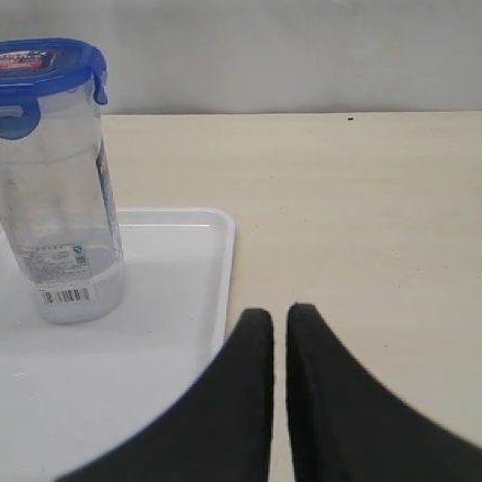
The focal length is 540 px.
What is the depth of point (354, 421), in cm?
7.0
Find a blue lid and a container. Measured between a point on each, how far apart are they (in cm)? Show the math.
Blue lid: pixel (11, 71), depth ≈ 29.7 cm
Container: pixel (23, 98), depth ≈ 28.3 cm
Difference in the image plane ≈ 2.1 cm
Depth difference = 29.7 − 28.3 = 1.4 cm
Straight-line distance = √(difference in the image plane² + depth difference²) = √(2.1² + 1.4²) = 2.5 cm
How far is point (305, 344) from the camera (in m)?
0.095
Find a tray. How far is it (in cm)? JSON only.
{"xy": [19, 398], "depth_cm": 33.2}
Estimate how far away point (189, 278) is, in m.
0.422
